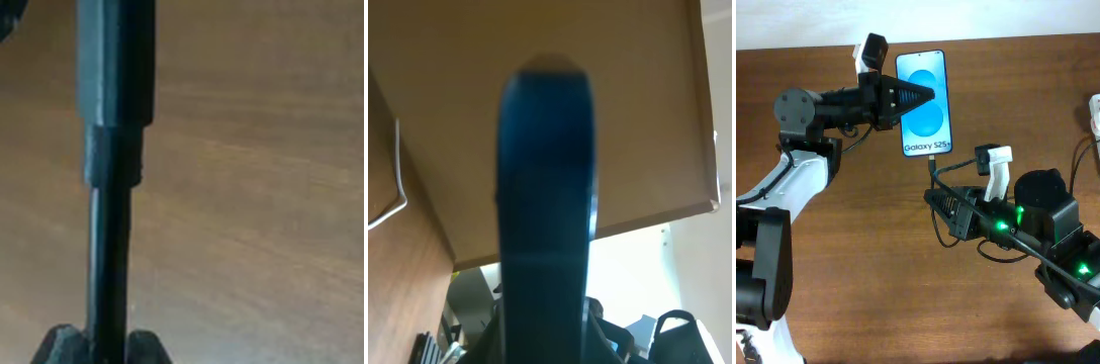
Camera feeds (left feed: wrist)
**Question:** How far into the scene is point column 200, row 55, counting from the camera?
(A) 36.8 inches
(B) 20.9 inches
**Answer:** B

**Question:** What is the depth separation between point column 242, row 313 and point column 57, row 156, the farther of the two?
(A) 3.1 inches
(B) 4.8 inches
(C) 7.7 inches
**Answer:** C

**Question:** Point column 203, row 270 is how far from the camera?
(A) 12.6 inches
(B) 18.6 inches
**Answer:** B

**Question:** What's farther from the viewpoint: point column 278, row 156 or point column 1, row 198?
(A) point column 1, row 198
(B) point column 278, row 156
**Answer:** A

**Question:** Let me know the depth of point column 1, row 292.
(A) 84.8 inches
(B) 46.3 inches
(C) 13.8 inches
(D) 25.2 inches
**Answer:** D

